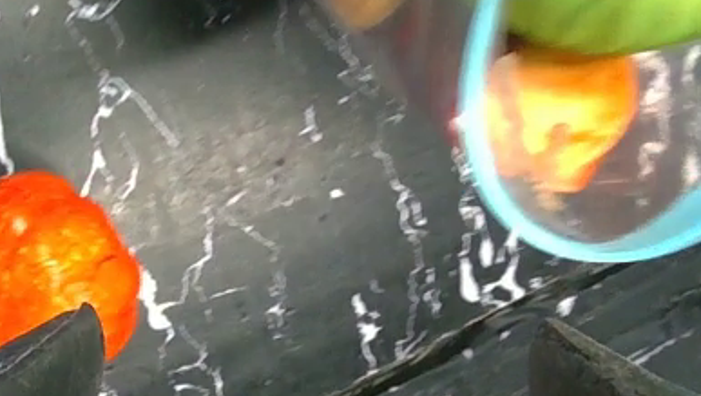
Q1. At what distance from the camera does the spot at (254, 31) appear? Use inches. Format: JSON
A1. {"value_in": 13.0}

Q2. quick q: the spot at (479, 208) under 7 in from the cam? Format: JSON
A2. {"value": false}

Q3. Find the real distance, not the image one, between the spot at (479, 208) and the spot at (571, 69). Use inches. Format: JSON
A3. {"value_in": 8.4}

Q4. depth of the spot at (122, 170)
Use inches. Format: JSON
A4. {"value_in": 12.3}

Q5. Depth estimate for the spot at (432, 279), please. Use inches. Format: JSON
A5. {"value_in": 15.9}

Q6. depth of the spot at (285, 178)
Use inches. Format: JSON
A6. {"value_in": 13.8}

